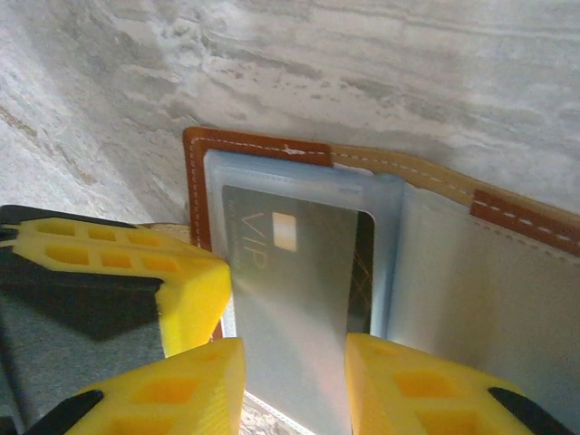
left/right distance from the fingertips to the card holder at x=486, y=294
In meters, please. 0.047 m right.
